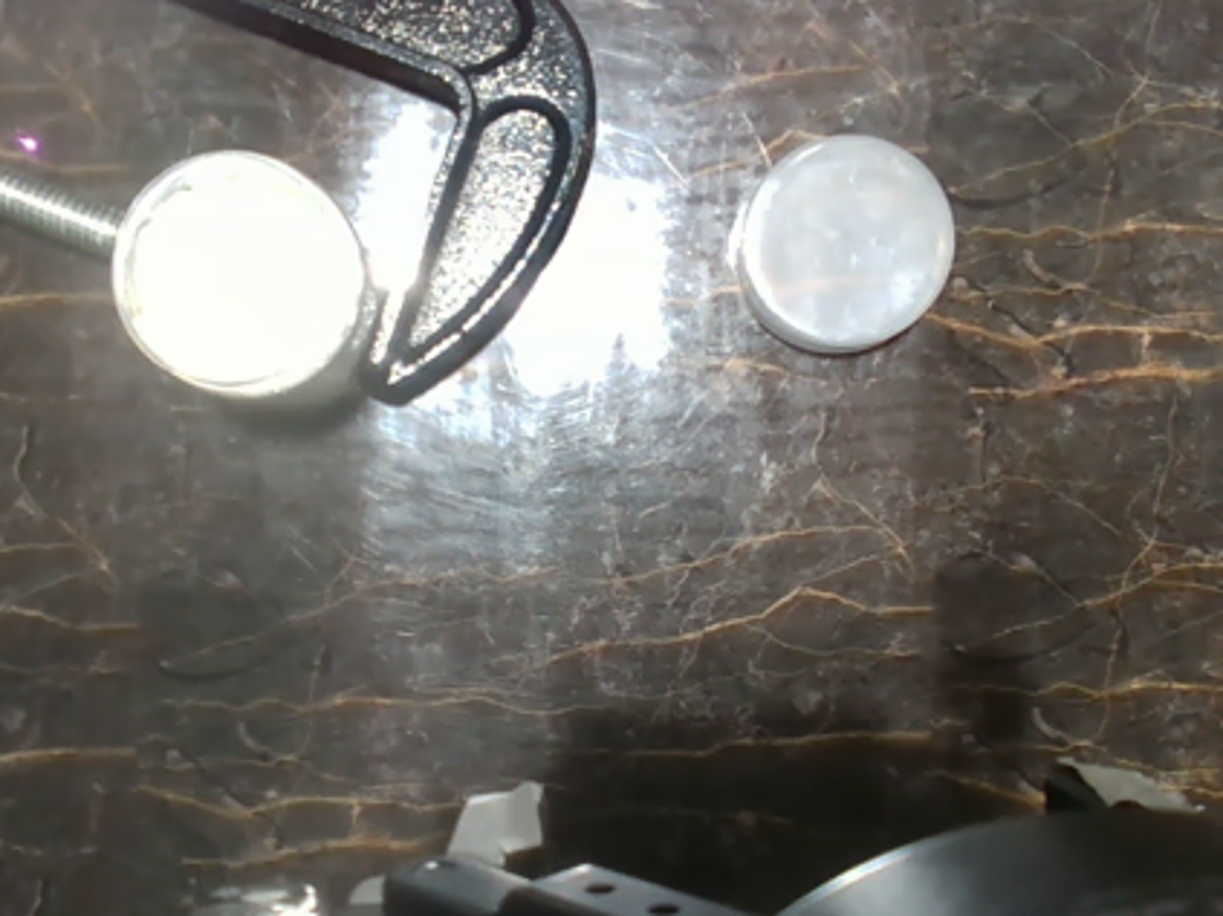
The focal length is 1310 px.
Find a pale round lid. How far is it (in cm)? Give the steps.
Position in the image: (845, 221)
Edge pixels: (747, 293), (943, 195)
Size in the image = sqrt((943 - 747)^2 + (293 - 195)^2) = 219 px
Real size: about 6.6 cm
Depth = focal length * real size / size in the image = 1310 * 6.6 / 219 = 39.5 cm
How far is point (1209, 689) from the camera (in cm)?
41.8
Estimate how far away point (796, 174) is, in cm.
40.2
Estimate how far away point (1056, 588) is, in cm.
41.8
